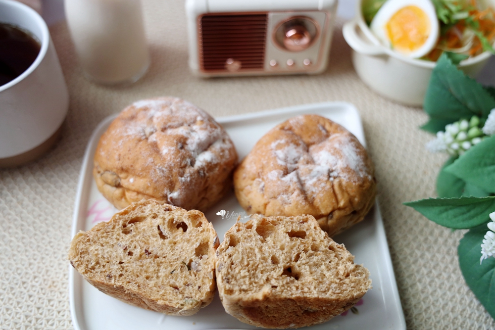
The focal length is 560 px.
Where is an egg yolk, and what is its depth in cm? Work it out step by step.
Pixel: (408, 29)
Edge pixels: (398, 50), (419, 8)
Apparent size = √((419 - 398)² + (50 - 8)²) = 47 px
True size ≈ 3.6 cm
Distance from the camera = focal length · true size / apparent size = 560 · 3.6 / 47 = 42.9 cm
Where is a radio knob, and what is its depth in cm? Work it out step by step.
Pixel: (296, 33)
Edge pixels: (273, 39), (318, 27)
Apparent size = √((318 - 273)² + (39 - 27)²) = 47 px
True size ≈ 3.6 cm
Distance from the camera = focal length · true size / apparent size = 560 · 3.6 / 47 = 42.9 cm
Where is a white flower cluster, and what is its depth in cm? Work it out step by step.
Pixel: (458, 137)
Edge pixels: (427, 150), (494, 120)
Apparent size = √((494 - 427)² + (150 - 120)²) = 73 px
True size ≈ 4.8 cm
Distance from the camera = focal length · true size / apparent size = 560 · 4.8 / 73 = 36.8 cm
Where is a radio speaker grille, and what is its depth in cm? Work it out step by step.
Pixel: (232, 42)
Edge pixels: (199, 46), (266, 37)
Apparent size = √((266 - 199)² + (46 - 37)²) = 68 px
True size ≈ 5.2 cm
Distance from the camera = focal length · true size / apparent size = 560 · 5.2 / 68 = 42.8 cm
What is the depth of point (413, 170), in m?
0.415
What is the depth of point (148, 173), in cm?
35.1
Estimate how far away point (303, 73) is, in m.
0.471
